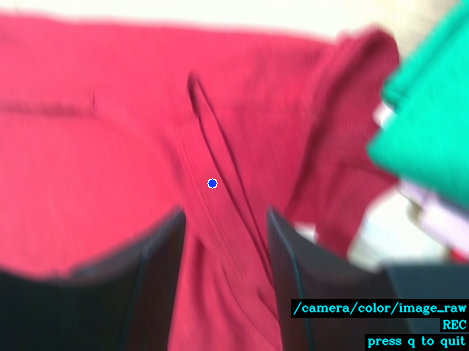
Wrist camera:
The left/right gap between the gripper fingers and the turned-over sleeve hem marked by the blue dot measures 13mm left.
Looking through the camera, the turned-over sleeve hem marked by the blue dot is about 237mm away.
